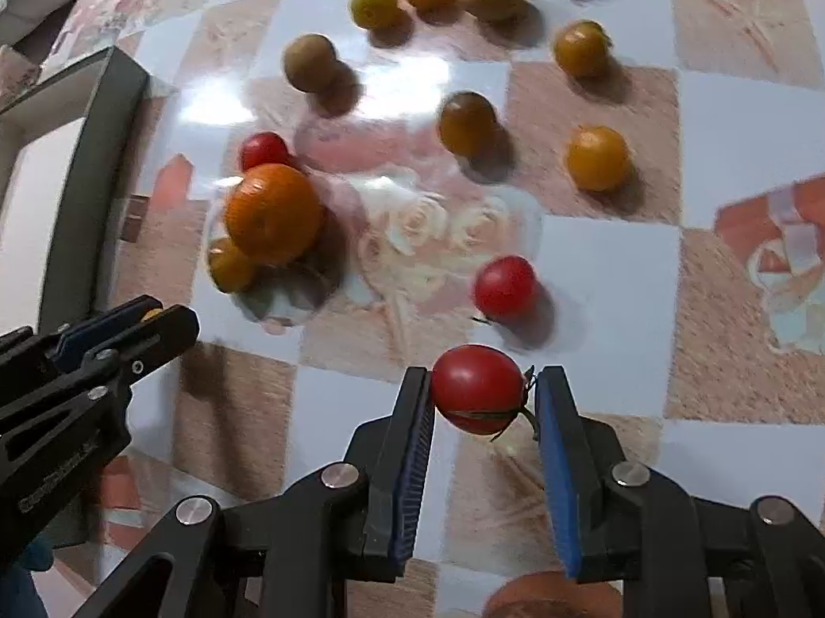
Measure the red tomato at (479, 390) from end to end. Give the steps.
Physical size ≈ 2.3 cm
Edges: (443, 354), (511, 422)
Size in pixels = sqrt((511 - 443)^2 + (422 - 354)^2) = 96 px
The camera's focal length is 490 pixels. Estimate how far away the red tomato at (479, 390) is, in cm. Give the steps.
Distance from the camera = focal length * physical size / size in pixels = 490 * 2.3 / 96 = 11.7 cm
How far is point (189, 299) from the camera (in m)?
0.19
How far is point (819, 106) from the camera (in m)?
0.15
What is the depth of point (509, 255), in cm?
16.6
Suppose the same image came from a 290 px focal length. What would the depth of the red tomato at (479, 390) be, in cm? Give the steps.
Distance from the camera = focal length * physical size / size in pixels = 290 * 2.3 / 96 = 6.9 cm
